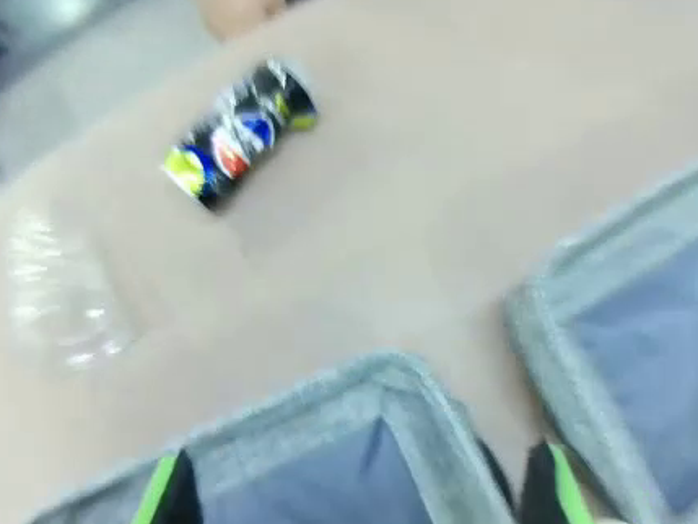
What distance is pixel (202, 134) from the camera at?
A: 126.0in B: 15.1in C: 30.7in D: 62.2in
B: 15.1in
Does the blue can seen at (239, 139) lie beyond 7in of the camera?
A: No B: Yes
B: Yes
Please compute the straight-line distance between pixel (689, 223) and pixel (202, 134).
A: 13.2in B: 27.1in C: 18.9in D: 9.2in
A: 13.2in
Is pixel (454, 230) further back in the scene than pixel (80, 77)?
A: Yes B: No
B: No
For this image, determine the depth of pixel (347, 458).
A: 9.2in B: 14.3in
B: 14.3in
What's the z-distance of pixel (601, 270) from the camera?
A: 14.0in B: 25.4in C: 45.8in D: 7.8in
A: 14.0in
